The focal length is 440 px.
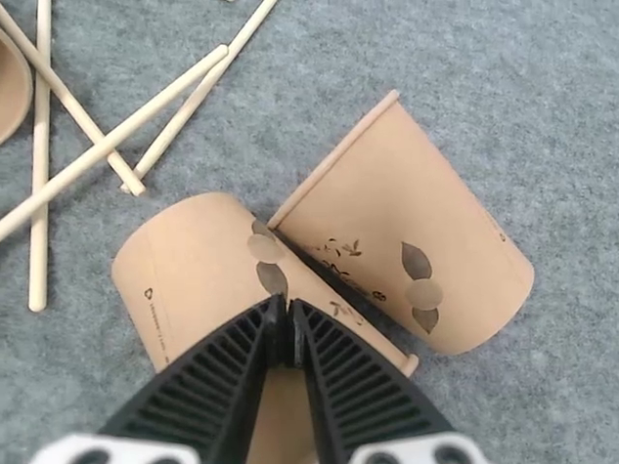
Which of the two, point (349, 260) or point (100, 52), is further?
point (100, 52)

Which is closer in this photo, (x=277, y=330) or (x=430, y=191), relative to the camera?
(x=277, y=330)

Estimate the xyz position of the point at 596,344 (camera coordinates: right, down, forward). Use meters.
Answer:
(0.146, 0.057, 0.221)

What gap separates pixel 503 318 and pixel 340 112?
5.41 inches

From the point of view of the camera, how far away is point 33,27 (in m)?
0.22

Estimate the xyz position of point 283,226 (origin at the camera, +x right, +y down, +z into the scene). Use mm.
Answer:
(-10, -2, 164)

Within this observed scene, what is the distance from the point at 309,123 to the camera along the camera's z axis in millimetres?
231

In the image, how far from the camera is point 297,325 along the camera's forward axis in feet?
0.39

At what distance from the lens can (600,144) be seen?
10.92 inches

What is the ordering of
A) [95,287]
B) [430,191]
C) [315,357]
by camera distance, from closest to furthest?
1. [315,357]
2. [430,191]
3. [95,287]

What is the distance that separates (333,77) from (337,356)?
0.607 feet

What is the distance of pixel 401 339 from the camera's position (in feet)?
0.64

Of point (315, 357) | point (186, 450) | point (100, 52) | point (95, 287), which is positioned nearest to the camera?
point (186, 450)

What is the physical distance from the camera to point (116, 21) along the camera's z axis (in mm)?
228

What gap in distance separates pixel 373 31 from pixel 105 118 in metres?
0.16

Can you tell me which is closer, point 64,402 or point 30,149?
point 64,402

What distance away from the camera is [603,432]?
204 millimetres

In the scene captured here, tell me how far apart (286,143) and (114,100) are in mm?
82

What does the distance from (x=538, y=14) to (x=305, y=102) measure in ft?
0.67

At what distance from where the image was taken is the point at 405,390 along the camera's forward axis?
91 mm

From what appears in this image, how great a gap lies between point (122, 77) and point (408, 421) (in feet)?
0.67

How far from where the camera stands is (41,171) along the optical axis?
0.19m

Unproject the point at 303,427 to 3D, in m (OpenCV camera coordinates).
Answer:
(-0.002, 0.053, 0.121)
